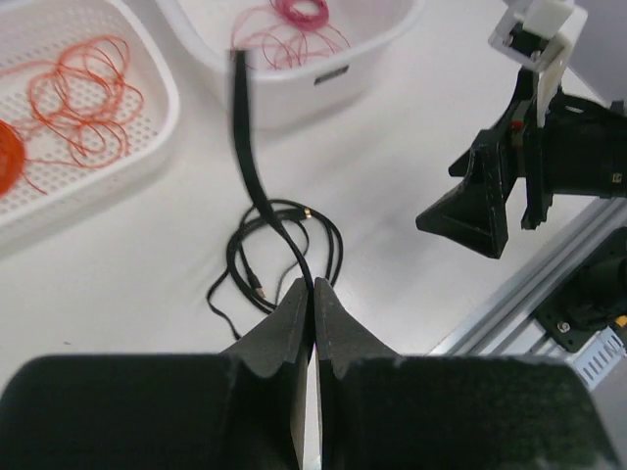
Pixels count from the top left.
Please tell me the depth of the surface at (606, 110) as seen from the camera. About 25.5cm.
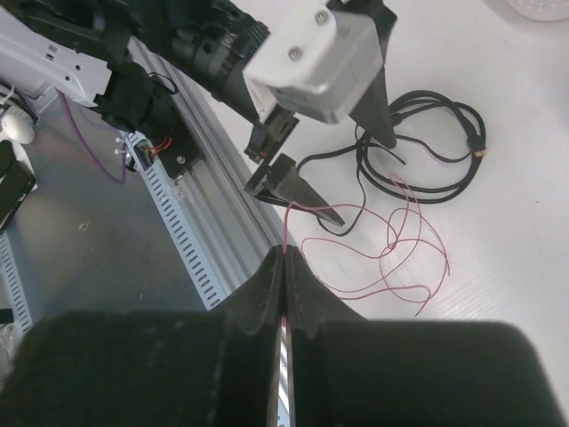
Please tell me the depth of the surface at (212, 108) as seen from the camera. About 56.9cm.
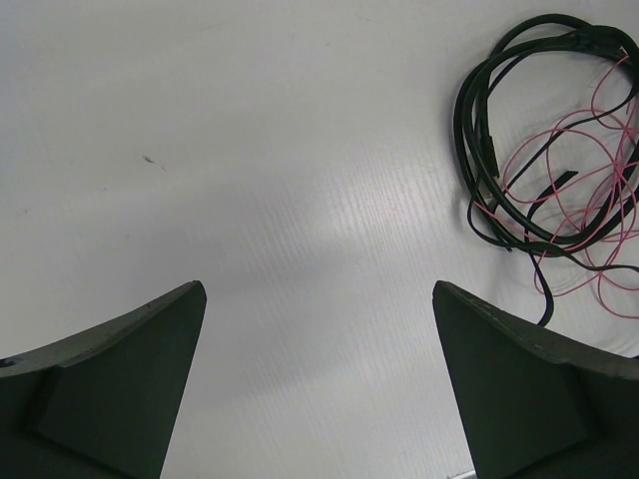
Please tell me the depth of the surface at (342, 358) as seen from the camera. About 26.0cm.
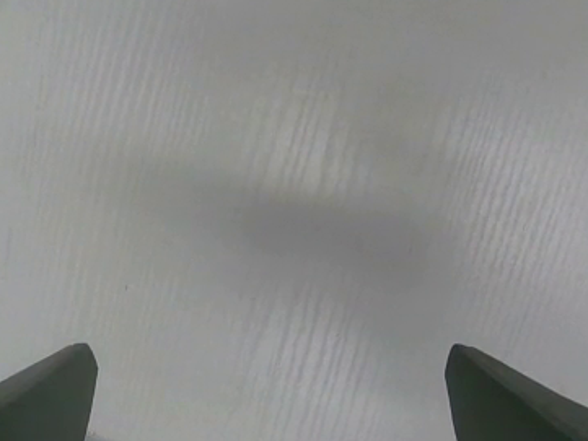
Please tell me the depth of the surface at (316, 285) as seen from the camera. About 25.0cm.
